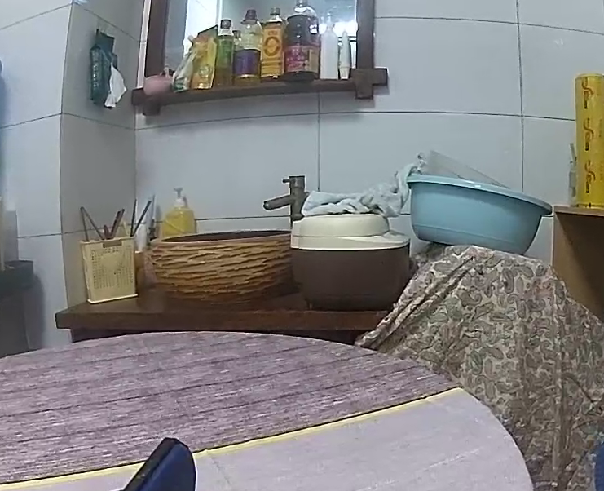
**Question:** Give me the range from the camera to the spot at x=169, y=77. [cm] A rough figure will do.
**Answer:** Around 144 centimetres.

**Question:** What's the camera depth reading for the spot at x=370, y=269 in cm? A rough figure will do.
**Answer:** Around 98 centimetres.

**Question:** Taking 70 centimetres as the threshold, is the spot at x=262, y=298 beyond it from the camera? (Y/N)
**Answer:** Y.

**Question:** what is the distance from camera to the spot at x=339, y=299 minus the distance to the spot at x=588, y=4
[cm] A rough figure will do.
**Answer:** Around -28 centimetres.

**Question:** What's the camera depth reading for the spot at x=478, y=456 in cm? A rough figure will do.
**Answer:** Around 39 centimetres.

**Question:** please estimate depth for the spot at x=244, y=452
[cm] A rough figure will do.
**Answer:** Around 43 centimetres.

